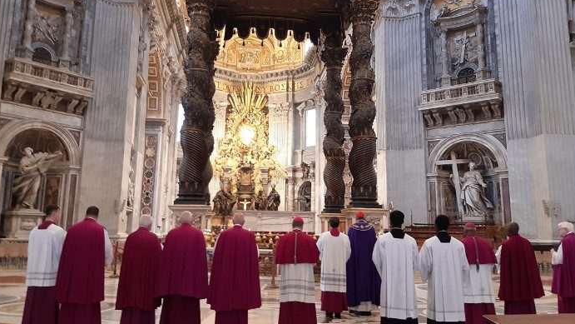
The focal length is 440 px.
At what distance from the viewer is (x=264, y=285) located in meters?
8.28

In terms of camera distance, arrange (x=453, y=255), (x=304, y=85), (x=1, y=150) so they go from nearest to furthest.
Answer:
(x=453, y=255) → (x=1, y=150) → (x=304, y=85)

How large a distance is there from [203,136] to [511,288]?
14.1 ft

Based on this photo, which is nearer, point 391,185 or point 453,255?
point 453,255

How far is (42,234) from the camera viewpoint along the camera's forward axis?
14.4 feet

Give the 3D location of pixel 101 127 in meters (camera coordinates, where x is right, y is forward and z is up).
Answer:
(-5.71, 13.37, 1.07)

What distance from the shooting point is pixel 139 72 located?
53.0 feet

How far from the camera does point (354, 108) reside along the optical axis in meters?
6.74

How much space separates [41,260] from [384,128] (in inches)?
492

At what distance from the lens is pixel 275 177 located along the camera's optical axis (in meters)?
27.7

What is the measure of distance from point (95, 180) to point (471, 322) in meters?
11.5

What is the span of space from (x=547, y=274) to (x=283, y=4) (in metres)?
9.05

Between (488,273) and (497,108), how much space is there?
10.1 metres

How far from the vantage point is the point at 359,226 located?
18.1 ft

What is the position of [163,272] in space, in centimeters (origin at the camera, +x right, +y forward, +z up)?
(-116, 406, -103)

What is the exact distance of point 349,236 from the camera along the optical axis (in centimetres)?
559

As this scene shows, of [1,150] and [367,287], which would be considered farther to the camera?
[1,150]

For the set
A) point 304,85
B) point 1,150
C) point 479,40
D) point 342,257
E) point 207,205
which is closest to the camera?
point 342,257

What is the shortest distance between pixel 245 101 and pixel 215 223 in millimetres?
17658

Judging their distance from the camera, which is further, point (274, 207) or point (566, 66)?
point (274, 207)

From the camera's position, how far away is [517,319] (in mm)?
2174

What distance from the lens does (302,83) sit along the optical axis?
28901mm

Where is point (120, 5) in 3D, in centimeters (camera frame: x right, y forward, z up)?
(-547, 1429, 511)
